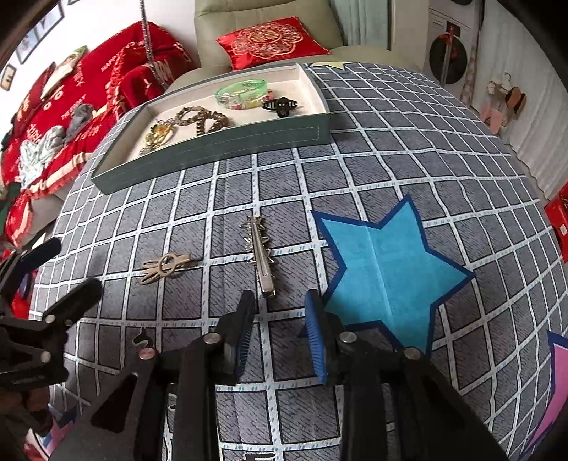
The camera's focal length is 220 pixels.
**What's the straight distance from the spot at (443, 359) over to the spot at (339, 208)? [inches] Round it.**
roughly 5 in

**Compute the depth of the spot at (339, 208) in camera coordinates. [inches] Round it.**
Approximately 6 in.

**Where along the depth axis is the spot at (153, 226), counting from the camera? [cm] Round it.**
18 cm or so.

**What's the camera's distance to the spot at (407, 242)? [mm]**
Looks like 137 mm.

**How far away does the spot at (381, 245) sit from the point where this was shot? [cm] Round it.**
The depth is 14 cm.

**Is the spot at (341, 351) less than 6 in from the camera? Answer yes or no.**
yes

